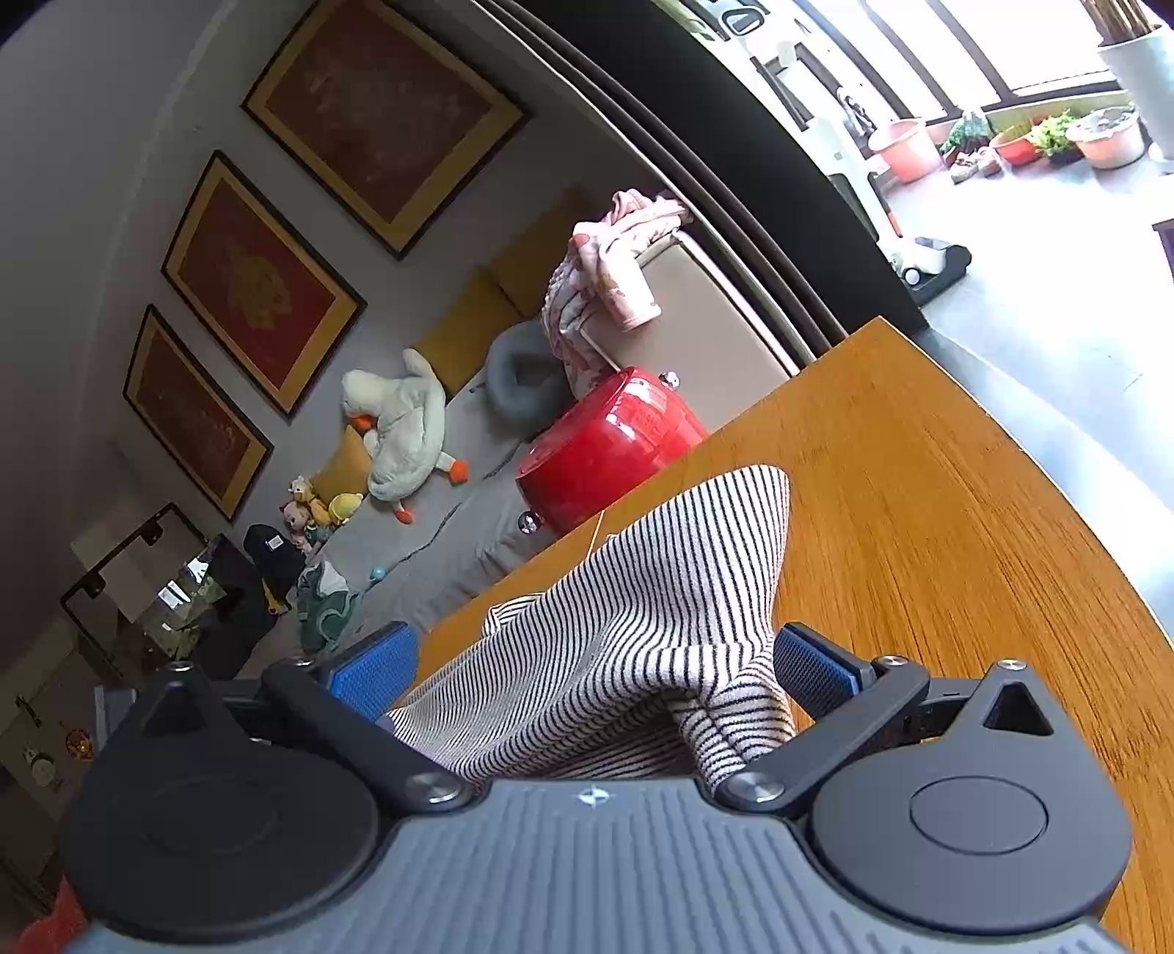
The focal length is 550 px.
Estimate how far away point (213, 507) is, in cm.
245.7
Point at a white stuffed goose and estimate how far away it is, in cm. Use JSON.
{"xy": [405, 442], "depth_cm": 174.6}
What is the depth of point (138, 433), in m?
2.328
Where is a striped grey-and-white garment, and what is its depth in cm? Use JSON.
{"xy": [690, 574], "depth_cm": 19.5}
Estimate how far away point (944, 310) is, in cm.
125.6
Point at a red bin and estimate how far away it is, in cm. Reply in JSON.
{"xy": [629, 425], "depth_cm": 65.4}
